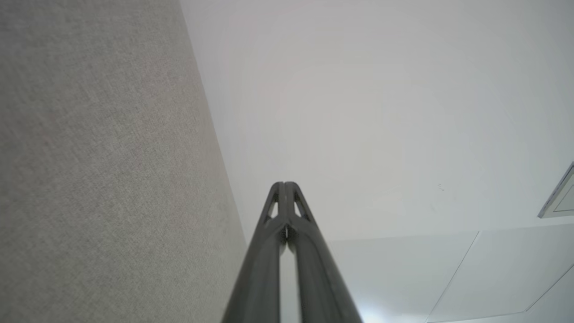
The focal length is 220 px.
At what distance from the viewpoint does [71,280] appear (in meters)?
0.13

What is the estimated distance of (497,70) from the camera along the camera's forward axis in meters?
0.45

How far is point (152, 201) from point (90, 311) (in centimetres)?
9.1

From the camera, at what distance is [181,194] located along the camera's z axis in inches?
9.76

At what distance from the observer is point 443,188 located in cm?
61.6

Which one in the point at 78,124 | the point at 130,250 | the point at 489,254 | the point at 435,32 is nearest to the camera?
the point at 78,124

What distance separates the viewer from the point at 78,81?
0.460ft

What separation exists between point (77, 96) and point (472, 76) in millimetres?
647

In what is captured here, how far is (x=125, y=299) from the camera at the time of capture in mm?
167

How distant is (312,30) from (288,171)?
1.129ft

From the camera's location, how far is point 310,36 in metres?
0.46

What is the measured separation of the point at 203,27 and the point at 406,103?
0.49m

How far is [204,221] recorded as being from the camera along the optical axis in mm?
297

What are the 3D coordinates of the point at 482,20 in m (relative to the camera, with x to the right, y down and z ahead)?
(0.382, -0.299, 0.405)

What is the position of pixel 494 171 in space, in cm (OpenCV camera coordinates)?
(55.4, -0.3, 56.9)

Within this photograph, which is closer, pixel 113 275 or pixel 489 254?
pixel 113 275

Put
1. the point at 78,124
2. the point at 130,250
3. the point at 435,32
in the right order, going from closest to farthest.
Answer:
the point at 78,124 → the point at 130,250 → the point at 435,32

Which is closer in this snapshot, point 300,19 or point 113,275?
point 113,275

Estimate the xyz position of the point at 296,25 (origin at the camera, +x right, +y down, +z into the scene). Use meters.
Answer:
(0.017, -0.308, 0.453)

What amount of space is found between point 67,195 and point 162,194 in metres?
0.09

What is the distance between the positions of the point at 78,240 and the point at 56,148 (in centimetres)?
6.0

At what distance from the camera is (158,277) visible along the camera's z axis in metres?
0.20

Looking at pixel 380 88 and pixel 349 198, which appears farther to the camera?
pixel 349 198
